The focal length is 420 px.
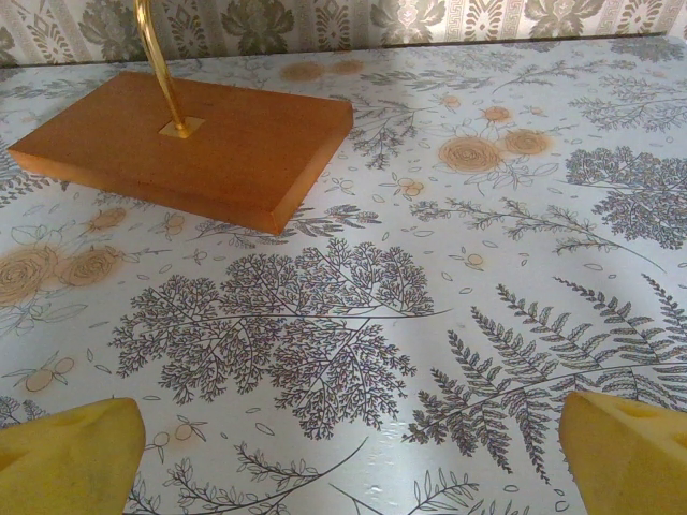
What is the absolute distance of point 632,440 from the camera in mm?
71

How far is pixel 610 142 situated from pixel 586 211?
78mm

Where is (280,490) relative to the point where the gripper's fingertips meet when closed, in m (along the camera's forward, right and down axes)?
(0.060, -0.026, 0.051)

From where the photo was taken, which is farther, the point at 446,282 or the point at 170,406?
the point at 446,282

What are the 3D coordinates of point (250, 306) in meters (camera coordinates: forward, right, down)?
(0.209, -0.048, 0.024)

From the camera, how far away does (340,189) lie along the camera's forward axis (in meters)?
0.26

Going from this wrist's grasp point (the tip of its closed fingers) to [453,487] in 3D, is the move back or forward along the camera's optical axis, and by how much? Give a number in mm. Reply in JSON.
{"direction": "forward", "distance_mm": 58}

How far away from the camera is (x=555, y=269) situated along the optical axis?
0.21 metres

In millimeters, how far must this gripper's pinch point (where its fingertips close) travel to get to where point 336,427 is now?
81

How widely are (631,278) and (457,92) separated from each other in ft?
0.65

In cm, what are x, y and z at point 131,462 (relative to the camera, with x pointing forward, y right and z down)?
(9.0, -4.7, 4.5)

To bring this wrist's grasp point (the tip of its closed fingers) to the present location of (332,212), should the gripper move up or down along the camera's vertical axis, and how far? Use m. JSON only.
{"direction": "up", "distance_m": 0.062}

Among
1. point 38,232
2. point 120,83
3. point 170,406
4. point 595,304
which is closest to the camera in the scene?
point 170,406

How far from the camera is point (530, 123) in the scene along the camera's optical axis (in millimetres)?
300

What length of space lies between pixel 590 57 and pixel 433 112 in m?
0.17

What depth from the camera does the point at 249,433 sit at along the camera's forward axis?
6.62 inches

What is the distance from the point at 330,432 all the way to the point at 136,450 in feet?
0.29

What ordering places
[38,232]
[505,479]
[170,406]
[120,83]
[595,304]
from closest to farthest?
1. [505,479]
2. [170,406]
3. [595,304]
4. [38,232]
5. [120,83]

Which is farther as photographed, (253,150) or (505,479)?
(253,150)

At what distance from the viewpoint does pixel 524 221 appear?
236 mm

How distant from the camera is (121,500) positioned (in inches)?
3.40

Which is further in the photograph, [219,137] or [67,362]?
[219,137]

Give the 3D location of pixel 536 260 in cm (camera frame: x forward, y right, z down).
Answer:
(21.7, 9.9, 0.2)

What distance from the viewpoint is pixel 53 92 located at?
0.38 metres

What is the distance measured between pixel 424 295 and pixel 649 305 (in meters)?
0.10

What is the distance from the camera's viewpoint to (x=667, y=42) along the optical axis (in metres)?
0.37

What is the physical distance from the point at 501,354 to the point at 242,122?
222 mm
